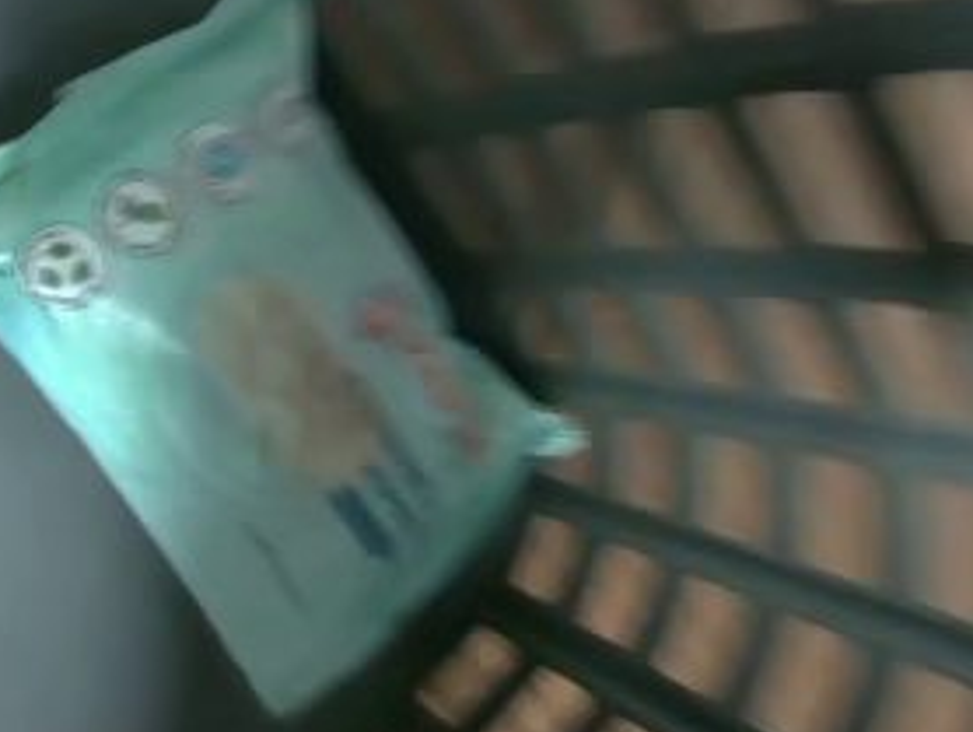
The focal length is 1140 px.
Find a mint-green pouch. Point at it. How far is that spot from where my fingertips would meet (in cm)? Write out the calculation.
Where the fingertips would meet: pixel (477, 660), depth ≈ 9.5 cm
Mint-green pouch: pixel (166, 239), depth ≈ 19.4 cm
Forward = object depth - fingertip depth = 19.4 - 9.5 = 9.9 cm
Right of the fingertips ≈ -5.4 cm
Down from the fingertips ≈ -3.7 cm
Distance = √(forward² + right² + down²) = √(9.9² + (-5.4)² + (-3.7)²) = 11.9 cm
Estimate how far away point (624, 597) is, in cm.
22.2
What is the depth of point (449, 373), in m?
0.222
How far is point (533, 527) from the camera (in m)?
0.245
